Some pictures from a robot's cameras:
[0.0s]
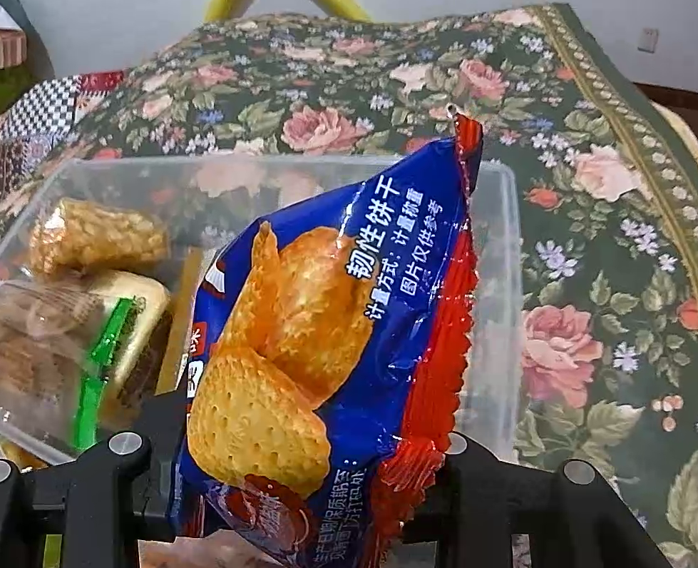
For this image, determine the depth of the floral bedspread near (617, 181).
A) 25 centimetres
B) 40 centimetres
A)
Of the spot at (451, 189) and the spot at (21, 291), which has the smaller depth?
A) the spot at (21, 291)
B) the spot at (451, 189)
B)
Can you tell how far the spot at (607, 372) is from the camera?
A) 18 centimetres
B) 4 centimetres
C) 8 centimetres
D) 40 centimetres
A)
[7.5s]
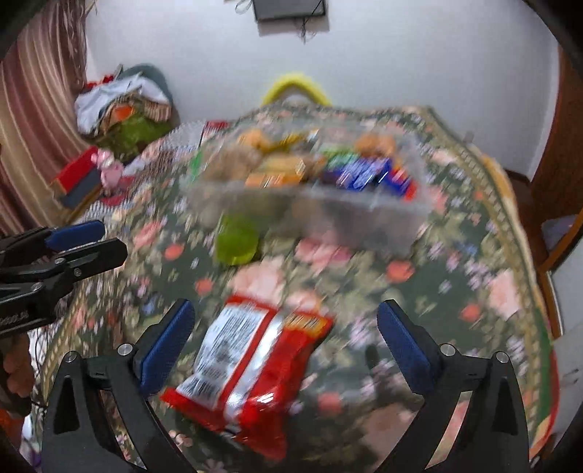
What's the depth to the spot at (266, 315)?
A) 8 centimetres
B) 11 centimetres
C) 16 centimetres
C)
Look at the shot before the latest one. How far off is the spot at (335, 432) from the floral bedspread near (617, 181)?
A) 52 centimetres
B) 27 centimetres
B)
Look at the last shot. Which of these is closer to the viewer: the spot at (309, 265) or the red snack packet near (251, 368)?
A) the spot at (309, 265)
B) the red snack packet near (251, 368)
B)
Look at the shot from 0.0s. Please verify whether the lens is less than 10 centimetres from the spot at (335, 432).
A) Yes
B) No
A)
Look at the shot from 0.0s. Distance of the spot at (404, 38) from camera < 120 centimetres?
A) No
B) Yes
B)
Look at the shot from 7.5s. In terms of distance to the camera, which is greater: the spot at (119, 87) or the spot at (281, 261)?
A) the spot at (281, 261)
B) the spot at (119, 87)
B)
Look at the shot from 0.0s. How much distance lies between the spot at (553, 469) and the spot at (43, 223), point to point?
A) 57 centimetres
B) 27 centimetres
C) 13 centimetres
B)
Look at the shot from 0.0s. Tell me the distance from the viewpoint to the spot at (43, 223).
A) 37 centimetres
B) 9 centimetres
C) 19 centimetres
C)
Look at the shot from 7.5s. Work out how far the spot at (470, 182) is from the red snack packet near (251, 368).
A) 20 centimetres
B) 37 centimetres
B)
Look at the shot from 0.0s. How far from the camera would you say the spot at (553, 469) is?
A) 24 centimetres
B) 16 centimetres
B)
